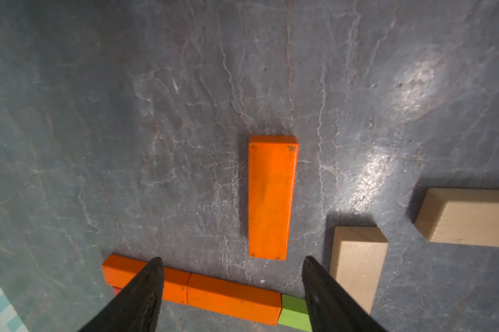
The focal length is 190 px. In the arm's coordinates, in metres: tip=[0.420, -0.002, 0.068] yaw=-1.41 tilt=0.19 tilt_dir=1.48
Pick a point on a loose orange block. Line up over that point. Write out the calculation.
Loose orange block: pixel (271, 195)
Where the gripper would land: (247, 212)
Gap right in the image ≈ 0.016 m
Gap up in the image ≈ 0.016 m
Image right, in the arm's axes = (cos(yaw), sin(yaw)) = (cos(-1.41), sin(-1.41)) = (0.160, -0.987)
Image up, in the arm's axes = (-sin(yaw), cos(yaw)) = (0.987, 0.160)
Move = gap right · image right + gap up · image up = 0.016 · (0.160, -0.987) + 0.016 · (0.987, 0.160) = (0.018, -0.013) m
Target = tip + move = (0.420, -0.002) + (0.018, -0.013) = (0.438, -0.015) m
Distance to move = √(0.018² + (-0.013)²) = 0.022 m
Lined up to begin with (within 0.02 m)? 0.022 ≥ 0.02, so no
